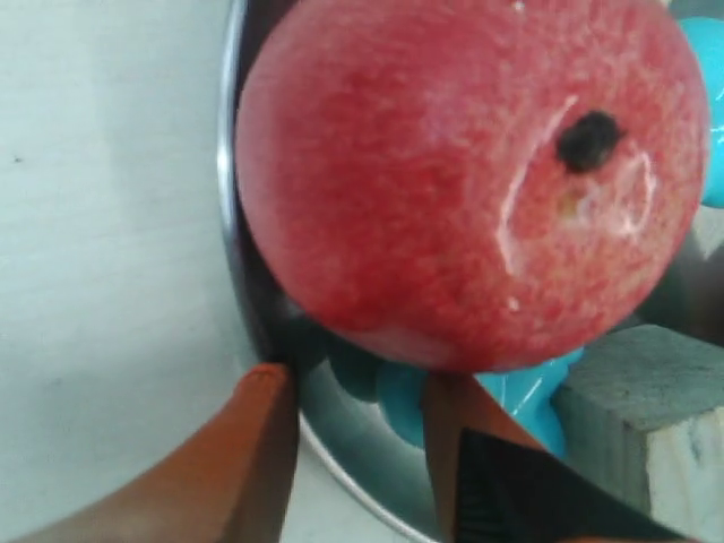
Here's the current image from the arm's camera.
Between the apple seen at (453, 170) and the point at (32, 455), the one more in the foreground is the apple seen at (453, 170).
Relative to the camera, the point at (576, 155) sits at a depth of 7.3 cm.
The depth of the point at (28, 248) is 11.3 cm.
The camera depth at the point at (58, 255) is 11.5 cm.
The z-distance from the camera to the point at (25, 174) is 11.0 cm.
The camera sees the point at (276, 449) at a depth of 9.6 cm.
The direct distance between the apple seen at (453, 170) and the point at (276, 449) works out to 5.7 cm.
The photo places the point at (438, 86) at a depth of 7.1 cm.
